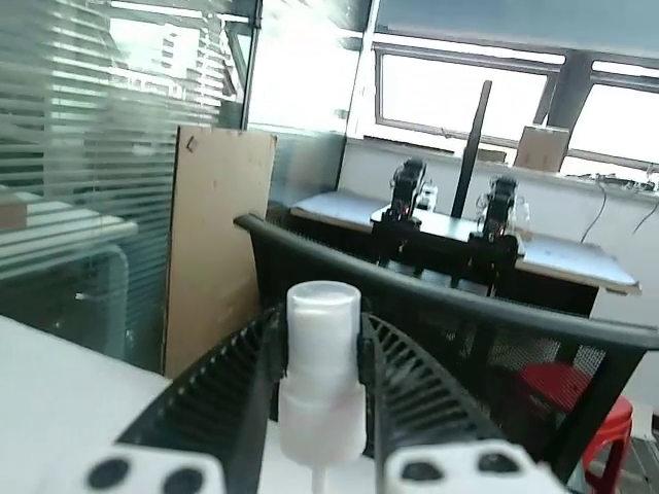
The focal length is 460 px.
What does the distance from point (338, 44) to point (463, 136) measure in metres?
0.784

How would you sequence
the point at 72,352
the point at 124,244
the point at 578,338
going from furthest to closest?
1. the point at 124,244
2. the point at 72,352
3. the point at 578,338

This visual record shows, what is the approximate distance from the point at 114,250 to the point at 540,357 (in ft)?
3.097

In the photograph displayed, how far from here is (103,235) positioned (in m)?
1.040

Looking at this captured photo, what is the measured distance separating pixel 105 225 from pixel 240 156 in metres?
0.433

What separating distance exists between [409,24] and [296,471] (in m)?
2.070

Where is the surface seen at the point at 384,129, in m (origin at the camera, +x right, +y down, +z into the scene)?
(0.238, -0.610, 2.390)

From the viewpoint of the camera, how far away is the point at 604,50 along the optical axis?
186.0 cm

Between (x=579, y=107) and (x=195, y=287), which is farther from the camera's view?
(x=579, y=107)

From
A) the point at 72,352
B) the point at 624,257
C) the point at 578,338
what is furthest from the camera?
the point at 624,257

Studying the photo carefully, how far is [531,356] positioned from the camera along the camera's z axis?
1.600 feet

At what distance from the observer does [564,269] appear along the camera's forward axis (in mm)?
1470

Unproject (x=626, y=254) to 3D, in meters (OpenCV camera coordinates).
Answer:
(1.171, 0.029, 1.894)

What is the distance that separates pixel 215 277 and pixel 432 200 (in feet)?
2.550

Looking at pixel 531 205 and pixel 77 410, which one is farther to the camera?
pixel 531 205

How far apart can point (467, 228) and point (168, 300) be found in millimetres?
836

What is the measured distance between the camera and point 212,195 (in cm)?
126.3

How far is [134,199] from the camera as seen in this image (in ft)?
3.540

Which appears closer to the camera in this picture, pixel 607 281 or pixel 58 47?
pixel 58 47

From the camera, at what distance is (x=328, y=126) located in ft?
6.575

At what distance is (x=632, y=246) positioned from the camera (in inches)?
74.13

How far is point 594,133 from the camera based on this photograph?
6.806 feet

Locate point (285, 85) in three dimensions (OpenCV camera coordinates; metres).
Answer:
(-0.176, -0.543, 1.561)
